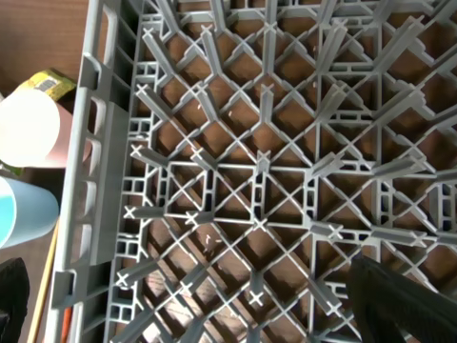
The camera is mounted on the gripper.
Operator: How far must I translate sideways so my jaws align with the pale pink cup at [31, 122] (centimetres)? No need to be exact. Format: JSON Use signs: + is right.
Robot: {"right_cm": -15}
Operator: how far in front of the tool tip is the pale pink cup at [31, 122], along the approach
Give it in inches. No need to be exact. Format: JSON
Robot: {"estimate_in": 8}
